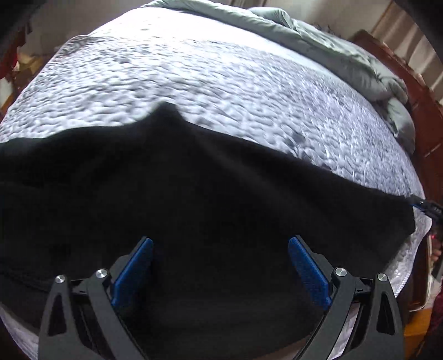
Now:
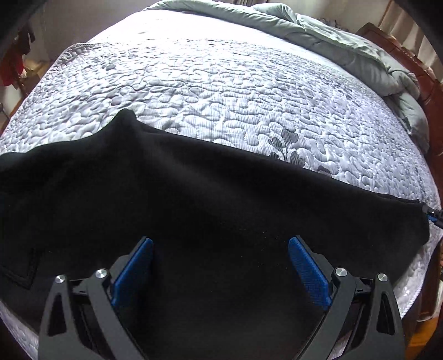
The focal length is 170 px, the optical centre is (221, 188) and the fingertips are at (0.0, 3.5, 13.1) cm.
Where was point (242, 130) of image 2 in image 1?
[262, 131]
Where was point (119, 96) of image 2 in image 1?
[143, 89]
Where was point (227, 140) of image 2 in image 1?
[252, 139]
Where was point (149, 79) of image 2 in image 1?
[171, 76]
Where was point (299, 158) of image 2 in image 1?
[307, 156]
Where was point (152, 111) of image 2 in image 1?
[182, 107]
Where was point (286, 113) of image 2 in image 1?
[294, 117]
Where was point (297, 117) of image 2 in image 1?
[302, 121]
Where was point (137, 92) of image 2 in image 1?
[161, 87]
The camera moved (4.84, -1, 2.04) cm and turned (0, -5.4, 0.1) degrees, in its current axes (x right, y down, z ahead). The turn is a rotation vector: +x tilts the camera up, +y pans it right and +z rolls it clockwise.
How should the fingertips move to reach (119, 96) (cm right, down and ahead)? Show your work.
Same point in image 1: (143, 89)
Lens distortion: too large to triangulate
Depth ≈ 17.3 cm
Right of the camera ≈ -13.7 cm
Down from the camera ≈ -12.3 cm
From the fingertips = (right, down, depth) − fingertips = (-13.7, -12.3, 17.3) − (0.0, 3.5, 13.1) = (-13.7, -15.8, 4.2) cm
Between the fingers? no
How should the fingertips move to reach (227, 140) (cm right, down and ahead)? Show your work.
Same point in image 1: (252, 139)
Lens distortion: small
Without the rotation = (252, 139) rotated by (0, 5.4, -0.1) degrees = (269, 138)
Disparity in x = 269 − 227 = 42 px
Pixels from centre = 269 − 221 = 48 px
Depth = (focal length × move right − pixels from centre × move ahead) / disparity = (170 × 4.84 − 48 × 2.04) / 42 = (822.8 − 97.92) / 42 = 724.88 / 42 = 17.3 cm
Right of the camera = (x − centre x) × depth / focal length = (227 − 221) × 17.3 / 170 = 0.6 cm
Down from the camera = (y − centre y) × depth / focal length = (140 − 188) × 17.3 / 170 = -4.9 cm
From the fingertips = (right, down, depth) − fingertips = (0.6, -4.9, 17.3) − (0.0, 3.5, 13.1) = (0.6, -8.4, 4.2) cm
Between the fingers? no
